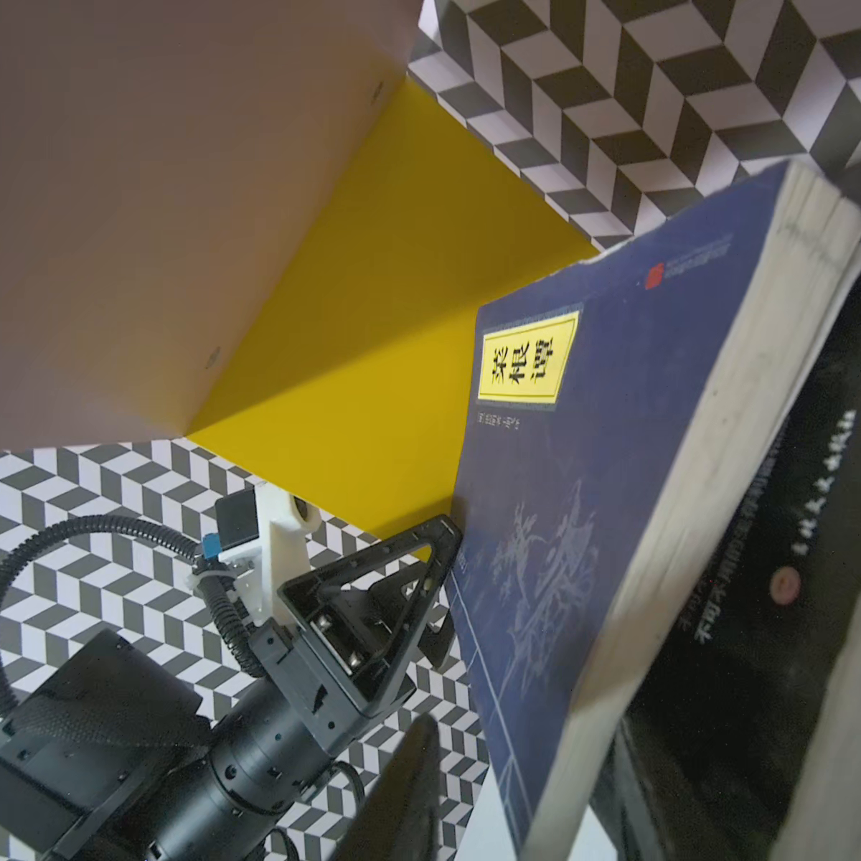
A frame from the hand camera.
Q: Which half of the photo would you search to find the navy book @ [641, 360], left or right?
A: Right
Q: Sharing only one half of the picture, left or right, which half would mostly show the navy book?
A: Right
